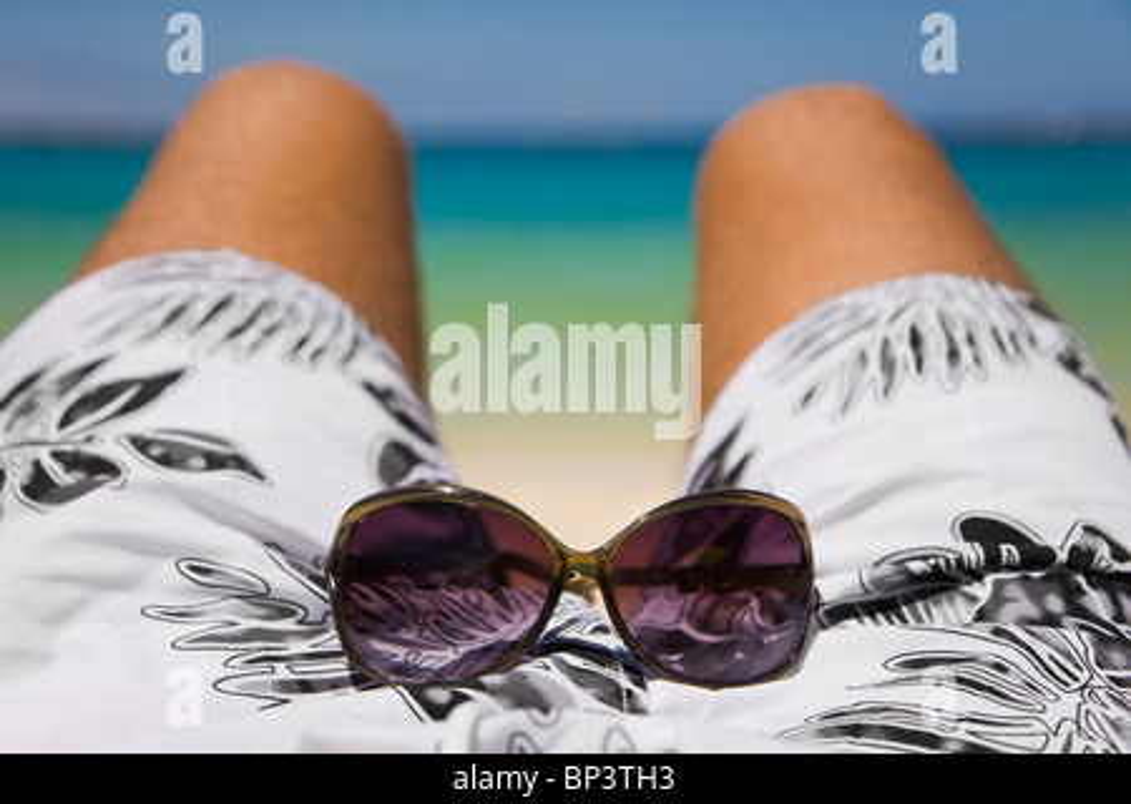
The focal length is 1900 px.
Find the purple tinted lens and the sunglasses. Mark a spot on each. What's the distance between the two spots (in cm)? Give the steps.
Purple tinted lens: pixel (441, 589), depth ~ 57.4 cm
Sunglasses: pixel (519, 576), depth ~ 57.7 cm
Difference in the image plane ~ 2.4 cm
Depth difference = 57.7 - 57.4 = 0.3 cm
Straight-line distance = sqrt(difference in the image plane**2 + depth difference**2) = sqrt(2.4**2 + 0.3**2) = 2.4 cm
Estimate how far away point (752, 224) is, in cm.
75.0
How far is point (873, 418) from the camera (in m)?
0.617
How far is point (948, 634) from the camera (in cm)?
55.4
